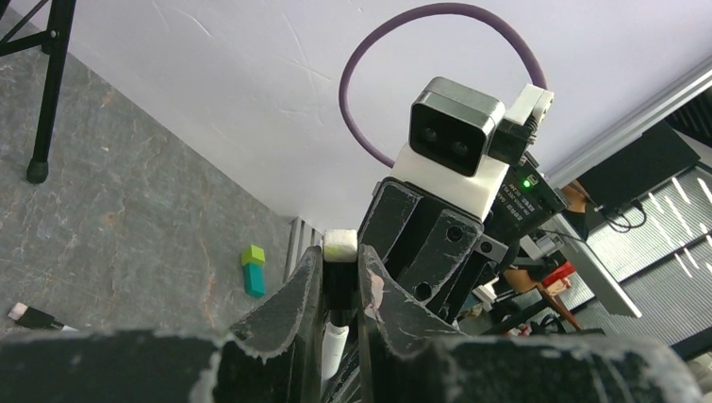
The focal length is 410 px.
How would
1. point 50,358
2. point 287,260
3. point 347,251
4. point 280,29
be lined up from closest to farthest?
point 50,358
point 347,251
point 280,29
point 287,260

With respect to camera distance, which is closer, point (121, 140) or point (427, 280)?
point (427, 280)

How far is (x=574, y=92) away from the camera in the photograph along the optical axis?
0.735 m

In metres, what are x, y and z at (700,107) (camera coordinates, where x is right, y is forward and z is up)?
(3.166, 3.801, 0.869)

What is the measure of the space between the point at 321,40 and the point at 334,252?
60.5 cm

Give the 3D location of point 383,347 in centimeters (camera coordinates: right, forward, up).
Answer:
(0.4, 6.2, -2.2)

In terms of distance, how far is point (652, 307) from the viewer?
3814mm

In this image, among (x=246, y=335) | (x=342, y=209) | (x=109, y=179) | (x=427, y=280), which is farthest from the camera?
(x=342, y=209)

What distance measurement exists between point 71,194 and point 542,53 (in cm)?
72.9

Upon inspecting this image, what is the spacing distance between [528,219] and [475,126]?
103 millimetres

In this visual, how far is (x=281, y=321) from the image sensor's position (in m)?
0.080

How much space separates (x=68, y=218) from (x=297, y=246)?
0.391m

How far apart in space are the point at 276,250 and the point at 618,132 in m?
0.658

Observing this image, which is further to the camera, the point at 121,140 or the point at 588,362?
the point at 121,140

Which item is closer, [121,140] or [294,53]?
[121,140]

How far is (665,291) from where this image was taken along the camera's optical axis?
3817 mm

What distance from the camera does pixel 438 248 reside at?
0.669 ft

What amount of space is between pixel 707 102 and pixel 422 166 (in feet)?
15.378

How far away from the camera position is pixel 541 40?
684 millimetres

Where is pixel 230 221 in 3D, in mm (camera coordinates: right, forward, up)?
(-206, 663, -32)

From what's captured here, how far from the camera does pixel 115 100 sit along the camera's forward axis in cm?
63.0

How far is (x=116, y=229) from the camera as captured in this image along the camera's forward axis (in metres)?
0.478

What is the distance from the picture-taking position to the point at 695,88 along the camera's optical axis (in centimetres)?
71.6
